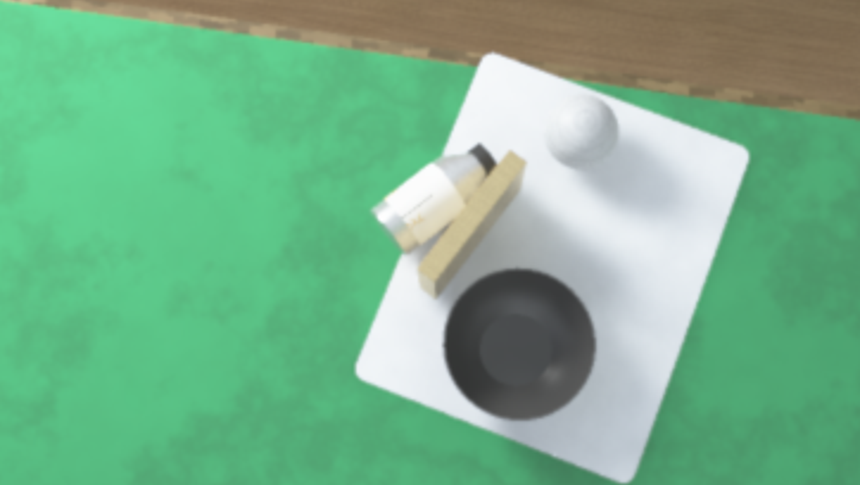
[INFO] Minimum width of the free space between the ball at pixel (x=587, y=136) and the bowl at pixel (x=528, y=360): 10.2 cm
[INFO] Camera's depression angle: 78 deg
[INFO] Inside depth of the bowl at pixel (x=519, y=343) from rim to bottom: 4.6 cm
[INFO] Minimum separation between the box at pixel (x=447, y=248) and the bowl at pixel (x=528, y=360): 1.9 cm
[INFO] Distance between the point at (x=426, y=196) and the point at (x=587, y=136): 14.8 cm
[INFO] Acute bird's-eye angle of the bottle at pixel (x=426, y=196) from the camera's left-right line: 38 deg
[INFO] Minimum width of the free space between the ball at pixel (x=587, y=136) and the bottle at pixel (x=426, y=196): 4.7 cm
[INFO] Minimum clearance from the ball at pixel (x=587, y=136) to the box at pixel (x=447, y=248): 3.6 cm
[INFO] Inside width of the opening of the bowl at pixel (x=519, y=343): 12.7 cm
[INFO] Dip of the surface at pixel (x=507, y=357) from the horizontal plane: 0 deg
